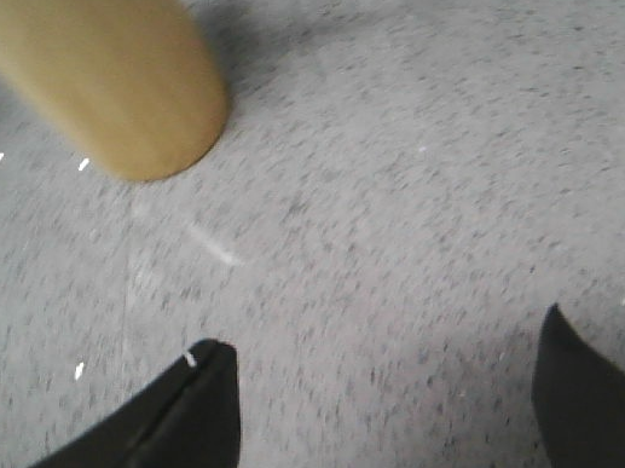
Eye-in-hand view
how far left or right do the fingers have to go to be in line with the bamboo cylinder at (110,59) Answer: 0.107 m left
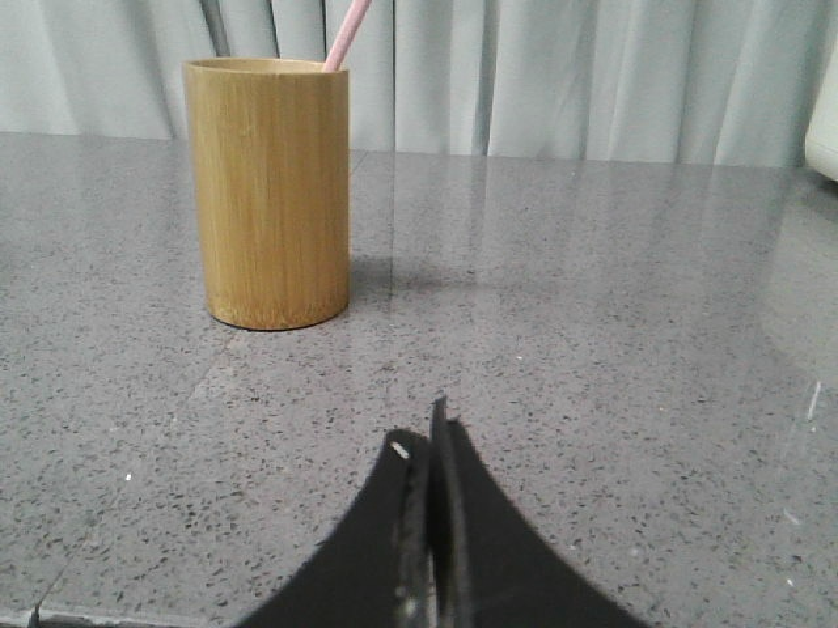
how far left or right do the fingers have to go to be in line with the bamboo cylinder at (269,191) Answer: 0.075 m left
